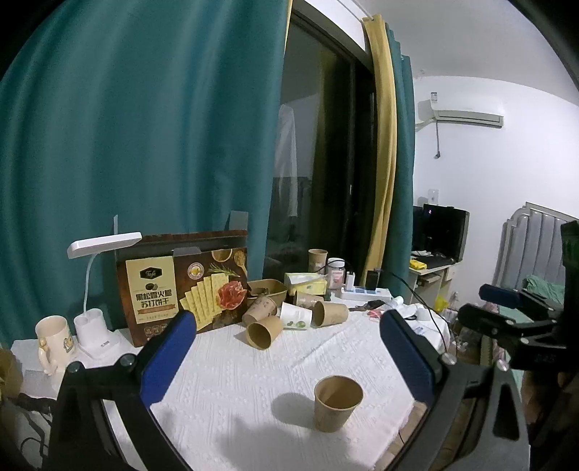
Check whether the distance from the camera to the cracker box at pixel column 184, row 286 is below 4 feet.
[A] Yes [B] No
[A]
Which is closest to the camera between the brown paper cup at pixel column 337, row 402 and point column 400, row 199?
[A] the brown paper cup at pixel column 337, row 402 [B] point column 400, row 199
[A]
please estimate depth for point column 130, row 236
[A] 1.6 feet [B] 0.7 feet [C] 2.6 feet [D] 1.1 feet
[D]
